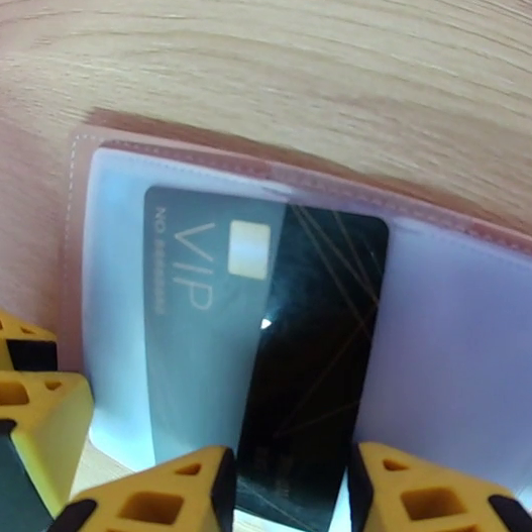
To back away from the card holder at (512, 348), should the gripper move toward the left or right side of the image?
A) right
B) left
B) left
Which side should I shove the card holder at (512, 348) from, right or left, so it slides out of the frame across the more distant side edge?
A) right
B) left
A) right
